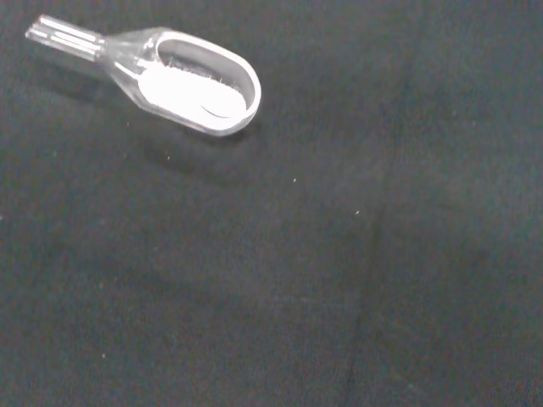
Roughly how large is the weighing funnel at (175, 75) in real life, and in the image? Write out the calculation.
Actual span ≈ 10.9 cm
Edge pixels: (33, 21), (258, 107)
Span in the image = sqrt((258 - 33)^2 + (107 - 21)^2) = 241 px
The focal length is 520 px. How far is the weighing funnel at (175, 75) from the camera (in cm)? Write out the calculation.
Depth = focal length * actual span / span in the image = 520 * 10.9 / 241 = 23.5 cm
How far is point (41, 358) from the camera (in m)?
0.180
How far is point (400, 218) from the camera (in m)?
0.218
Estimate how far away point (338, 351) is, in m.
0.191
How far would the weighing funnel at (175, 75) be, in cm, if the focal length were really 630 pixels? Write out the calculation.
Depth = focal length * actual span / span in the image = 630 * 10.9 / 241 = 28.5 cm
